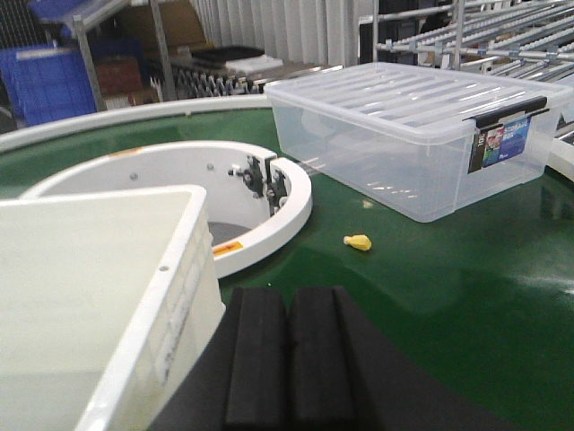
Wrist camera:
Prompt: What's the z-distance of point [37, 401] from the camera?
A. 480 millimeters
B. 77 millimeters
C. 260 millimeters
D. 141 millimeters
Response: A

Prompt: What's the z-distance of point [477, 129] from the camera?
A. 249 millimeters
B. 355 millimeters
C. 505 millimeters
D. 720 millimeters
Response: D

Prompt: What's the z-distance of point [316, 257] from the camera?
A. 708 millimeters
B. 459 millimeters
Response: A

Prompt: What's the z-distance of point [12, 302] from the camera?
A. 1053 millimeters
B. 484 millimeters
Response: B

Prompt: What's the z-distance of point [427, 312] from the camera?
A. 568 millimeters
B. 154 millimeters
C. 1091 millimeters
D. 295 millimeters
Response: A

